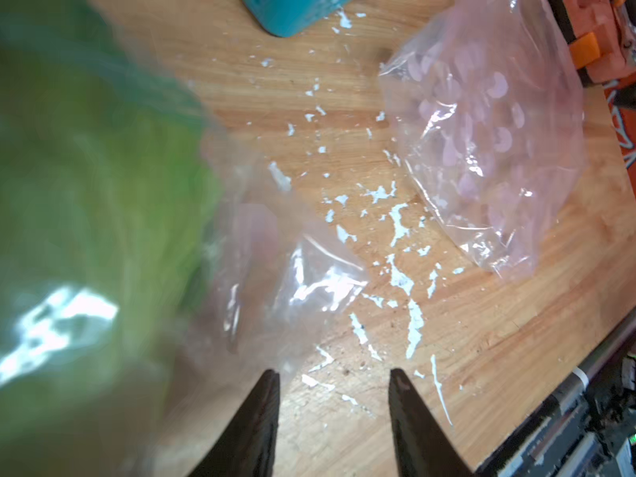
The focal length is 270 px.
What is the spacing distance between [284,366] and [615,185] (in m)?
0.579

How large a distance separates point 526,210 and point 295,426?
0.989 feet

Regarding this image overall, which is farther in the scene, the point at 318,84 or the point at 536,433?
the point at 536,433

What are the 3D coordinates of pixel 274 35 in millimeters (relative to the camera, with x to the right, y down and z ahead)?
(-29, -129, 179)

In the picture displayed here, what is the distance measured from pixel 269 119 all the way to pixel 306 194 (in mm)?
50

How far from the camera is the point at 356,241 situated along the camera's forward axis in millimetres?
185

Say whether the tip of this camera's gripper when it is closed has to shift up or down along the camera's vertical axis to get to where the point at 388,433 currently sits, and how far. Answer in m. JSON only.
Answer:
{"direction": "down", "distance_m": 0.072}

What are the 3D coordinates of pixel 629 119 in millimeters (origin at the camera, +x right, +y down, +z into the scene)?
(609, -218, 481)

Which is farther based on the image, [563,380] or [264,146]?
[563,380]

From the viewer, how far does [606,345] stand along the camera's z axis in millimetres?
320

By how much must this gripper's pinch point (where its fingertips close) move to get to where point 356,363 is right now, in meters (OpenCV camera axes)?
(0.020, 0.027, 0.077)

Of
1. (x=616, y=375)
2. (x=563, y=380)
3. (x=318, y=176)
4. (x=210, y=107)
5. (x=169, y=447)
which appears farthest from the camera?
(x=616, y=375)

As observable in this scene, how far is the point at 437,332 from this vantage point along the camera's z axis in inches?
8.09

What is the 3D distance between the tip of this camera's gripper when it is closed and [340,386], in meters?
0.080

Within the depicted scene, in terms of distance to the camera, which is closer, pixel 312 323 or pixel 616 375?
pixel 312 323

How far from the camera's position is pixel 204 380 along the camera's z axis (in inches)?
5.40

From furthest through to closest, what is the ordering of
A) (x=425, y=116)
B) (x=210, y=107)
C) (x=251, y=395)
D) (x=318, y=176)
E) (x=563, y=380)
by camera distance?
1. (x=563, y=380)
2. (x=425, y=116)
3. (x=318, y=176)
4. (x=210, y=107)
5. (x=251, y=395)

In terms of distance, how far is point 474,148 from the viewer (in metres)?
0.252

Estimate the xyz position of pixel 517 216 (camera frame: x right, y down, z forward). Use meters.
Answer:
(0.212, -0.022, 0.271)

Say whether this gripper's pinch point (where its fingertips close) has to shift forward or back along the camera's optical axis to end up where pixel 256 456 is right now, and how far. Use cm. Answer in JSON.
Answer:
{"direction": "back", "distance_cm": 1.8}

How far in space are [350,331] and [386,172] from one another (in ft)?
0.371

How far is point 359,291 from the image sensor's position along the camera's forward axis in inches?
7.11

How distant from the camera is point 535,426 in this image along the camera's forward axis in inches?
9.76

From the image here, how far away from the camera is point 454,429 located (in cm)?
20.2

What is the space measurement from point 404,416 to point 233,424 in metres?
0.046

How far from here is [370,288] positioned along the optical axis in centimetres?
18.5

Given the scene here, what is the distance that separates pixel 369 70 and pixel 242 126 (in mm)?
118
